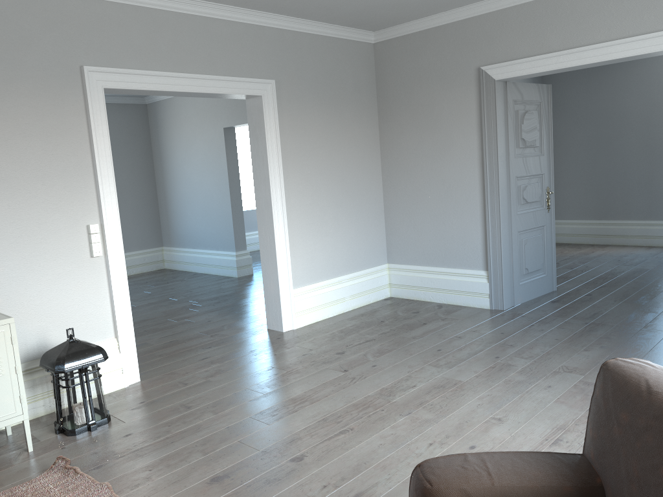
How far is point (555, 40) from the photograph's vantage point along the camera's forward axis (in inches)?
182

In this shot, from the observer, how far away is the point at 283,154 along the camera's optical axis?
5.07m

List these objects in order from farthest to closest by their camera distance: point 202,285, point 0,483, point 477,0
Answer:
point 202,285, point 477,0, point 0,483

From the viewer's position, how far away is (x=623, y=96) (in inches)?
316

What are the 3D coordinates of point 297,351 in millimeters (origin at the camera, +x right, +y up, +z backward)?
(-270, -845, -4560)

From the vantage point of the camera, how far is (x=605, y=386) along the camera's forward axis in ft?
5.36

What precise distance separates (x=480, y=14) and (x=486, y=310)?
265cm

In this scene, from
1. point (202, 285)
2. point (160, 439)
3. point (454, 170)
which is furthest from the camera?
point (202, 285)

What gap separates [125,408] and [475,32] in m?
4.17

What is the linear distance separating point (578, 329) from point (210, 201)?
543 cm

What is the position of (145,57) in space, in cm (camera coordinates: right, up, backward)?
(-133, 133, -410)

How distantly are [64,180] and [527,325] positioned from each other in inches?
145

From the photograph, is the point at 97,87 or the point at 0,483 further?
the point at 97,87

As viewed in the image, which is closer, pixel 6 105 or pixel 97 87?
pixel 6 105

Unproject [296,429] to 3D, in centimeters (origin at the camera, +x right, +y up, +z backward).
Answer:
(-20, -102, -318)

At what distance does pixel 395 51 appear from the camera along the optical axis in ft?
18.8

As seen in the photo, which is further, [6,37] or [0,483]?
[6,37]

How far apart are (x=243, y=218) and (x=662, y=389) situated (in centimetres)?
703

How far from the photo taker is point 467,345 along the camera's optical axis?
438 centimetres

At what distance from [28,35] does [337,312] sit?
3428mm

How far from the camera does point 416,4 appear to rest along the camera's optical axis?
4.88m

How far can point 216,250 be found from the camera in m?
8.37

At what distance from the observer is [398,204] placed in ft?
19.6
